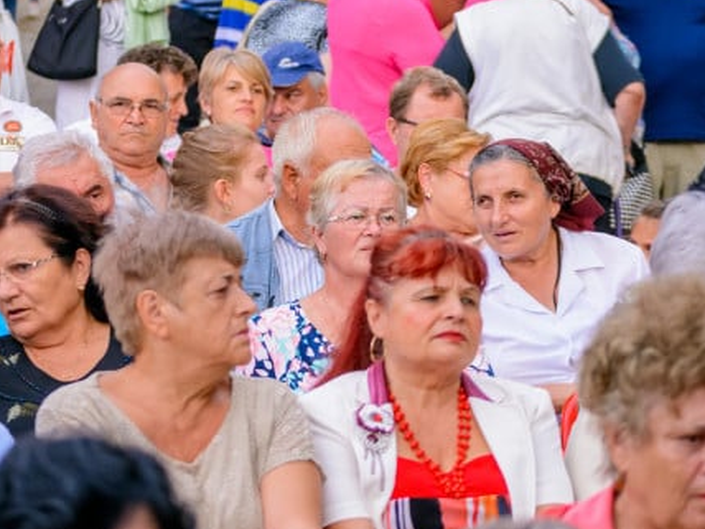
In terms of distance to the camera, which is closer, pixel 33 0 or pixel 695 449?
pixel 695 449

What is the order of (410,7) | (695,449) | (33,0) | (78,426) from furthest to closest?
(33,0), (410,7), (78,426), (695,449)

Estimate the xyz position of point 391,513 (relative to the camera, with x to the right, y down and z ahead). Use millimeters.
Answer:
(91, 584, 10557)

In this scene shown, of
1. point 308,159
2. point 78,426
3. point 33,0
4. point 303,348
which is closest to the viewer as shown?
point 78,426

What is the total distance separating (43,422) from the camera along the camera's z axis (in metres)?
10.3

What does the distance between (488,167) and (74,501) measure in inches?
241

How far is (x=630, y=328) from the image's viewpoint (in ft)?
28.7

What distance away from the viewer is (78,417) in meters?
10.3

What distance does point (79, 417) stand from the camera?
10278 millimetres

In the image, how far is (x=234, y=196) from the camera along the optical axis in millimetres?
16214

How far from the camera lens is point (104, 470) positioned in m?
7.44

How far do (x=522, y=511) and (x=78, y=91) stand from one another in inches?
447

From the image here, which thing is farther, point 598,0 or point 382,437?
point 598,0

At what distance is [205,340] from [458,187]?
4613 millimetres

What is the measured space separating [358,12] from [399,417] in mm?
8478

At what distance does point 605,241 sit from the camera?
45.5 feet

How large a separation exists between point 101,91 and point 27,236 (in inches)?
192

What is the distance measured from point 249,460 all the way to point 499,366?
9.92 feet

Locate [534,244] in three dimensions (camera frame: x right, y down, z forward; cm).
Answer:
(54, -6, 1337)

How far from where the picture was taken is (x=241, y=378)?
420 inches

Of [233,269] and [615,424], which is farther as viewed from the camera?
[233,269]

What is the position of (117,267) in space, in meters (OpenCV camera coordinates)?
(-0.56, 0.01, 10.76)

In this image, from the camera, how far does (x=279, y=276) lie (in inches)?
610
